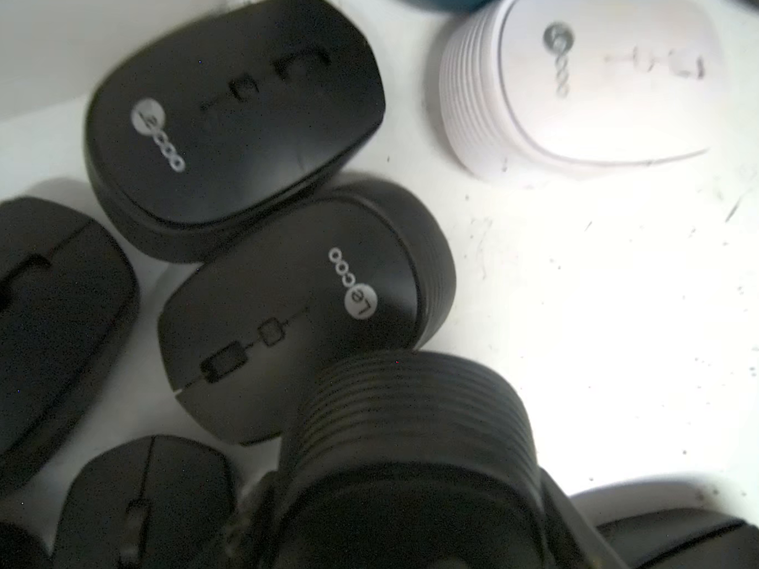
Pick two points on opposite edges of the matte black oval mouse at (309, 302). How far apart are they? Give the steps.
Actual size ≈ 9.6 cm
Endpoints: (173, 387), (436, 224)
Size in the image = √((436 - 173)² + (387 - 224)²) = 309 px
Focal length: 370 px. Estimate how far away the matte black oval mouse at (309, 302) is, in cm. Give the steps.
Distance from the camera = focal length · actual size / size in the image = 370 · 9.6 / 309 = 11.5 cm
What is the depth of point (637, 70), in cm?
11.1
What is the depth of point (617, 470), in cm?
13.9
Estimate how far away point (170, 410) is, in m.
0.133
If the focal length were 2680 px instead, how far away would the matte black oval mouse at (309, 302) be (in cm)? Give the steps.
Distance from the camera = focal length · actual size / size in the image = 2680 · 9.6 / 309 = 83.3 cm
